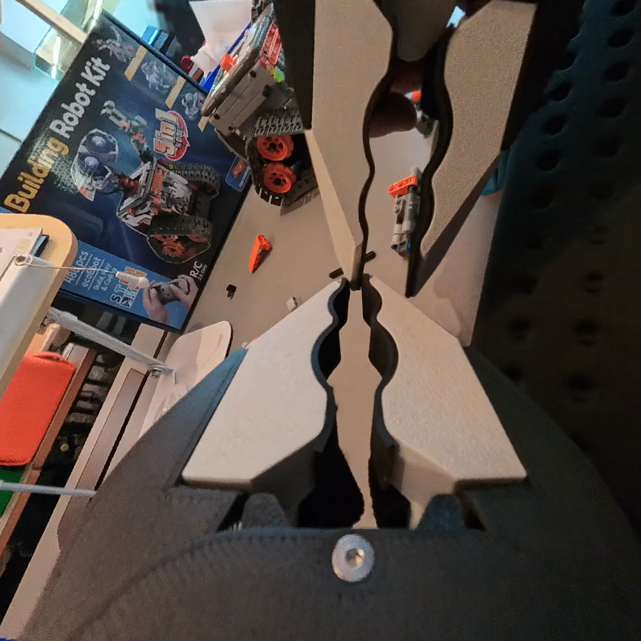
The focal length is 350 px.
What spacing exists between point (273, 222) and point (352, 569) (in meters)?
0.41

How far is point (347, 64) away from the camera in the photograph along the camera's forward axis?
11.1 cm

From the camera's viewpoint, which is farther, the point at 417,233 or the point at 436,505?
the point at 417,233

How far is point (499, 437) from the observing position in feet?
0.22

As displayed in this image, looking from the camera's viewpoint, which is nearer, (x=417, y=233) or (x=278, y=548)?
(x=278, y=548)

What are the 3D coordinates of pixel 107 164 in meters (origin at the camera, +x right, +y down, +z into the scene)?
(-0.248, -0.187, 0.444)

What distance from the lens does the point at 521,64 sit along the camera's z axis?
0.10 metres

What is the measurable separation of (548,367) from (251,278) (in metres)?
0.34

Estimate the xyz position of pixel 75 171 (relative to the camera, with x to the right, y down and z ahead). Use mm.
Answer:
(-274, -171, 430)

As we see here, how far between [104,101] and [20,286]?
0.26m

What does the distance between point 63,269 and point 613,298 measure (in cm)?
41.9

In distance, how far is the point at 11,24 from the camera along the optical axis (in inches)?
215.65

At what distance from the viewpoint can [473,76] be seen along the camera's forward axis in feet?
0.35

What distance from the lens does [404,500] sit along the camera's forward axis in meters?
0.17

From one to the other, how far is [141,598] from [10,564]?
2.09 meters

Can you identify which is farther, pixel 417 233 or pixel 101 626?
pixel 417 233

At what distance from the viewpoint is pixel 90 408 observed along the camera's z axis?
131.02 inches

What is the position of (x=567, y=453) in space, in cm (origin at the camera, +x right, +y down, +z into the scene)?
(4.9, 2.6, 6.3)

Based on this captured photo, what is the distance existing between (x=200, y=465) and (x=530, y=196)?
0.18 m

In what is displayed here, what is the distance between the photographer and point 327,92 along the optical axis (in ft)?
0.38

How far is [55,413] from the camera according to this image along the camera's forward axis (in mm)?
1562
